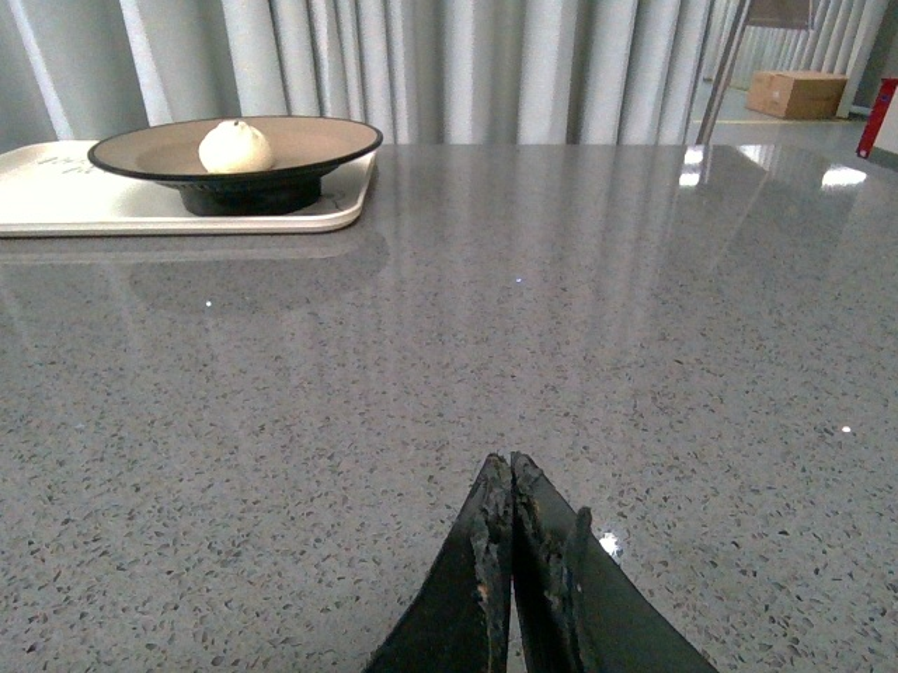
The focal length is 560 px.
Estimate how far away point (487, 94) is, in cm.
67.0
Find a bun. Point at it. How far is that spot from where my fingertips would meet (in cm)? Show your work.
Where the fingertips would meet: at (493, 468), depth: about 10.0 cm
Bun: at (235, 147), depth: about 43.7 cm
Ahead = object depth - fingertip depth = 43.7 - 10.0 = 33.7 cm
Right of the fingertips: about -17.7 cm
Down from the fingertips: about -17.6 cm
Total distance = sqrt(ahead^2 + right^2 + down^2) = sqrt(33.7^2 + (-17.7)^2 + (-17.6)^2) = 41.9 cm
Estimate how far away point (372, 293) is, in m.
0.331
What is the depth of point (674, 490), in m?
0.196
